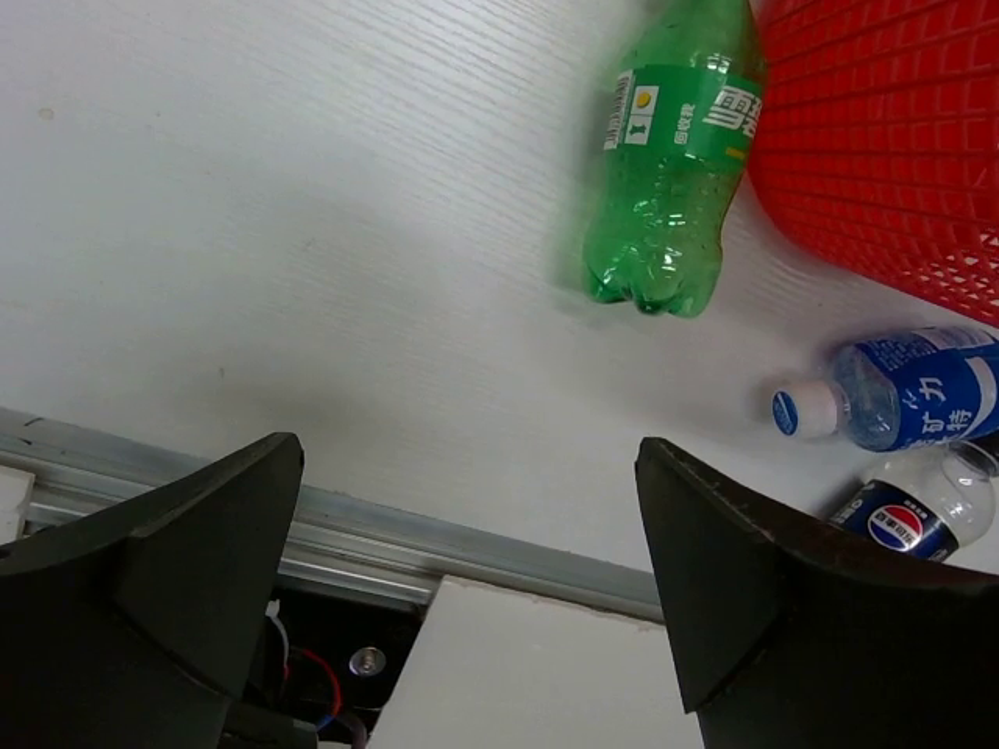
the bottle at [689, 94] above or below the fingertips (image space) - above
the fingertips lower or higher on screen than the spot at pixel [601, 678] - higher
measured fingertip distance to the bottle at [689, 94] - 17 cm
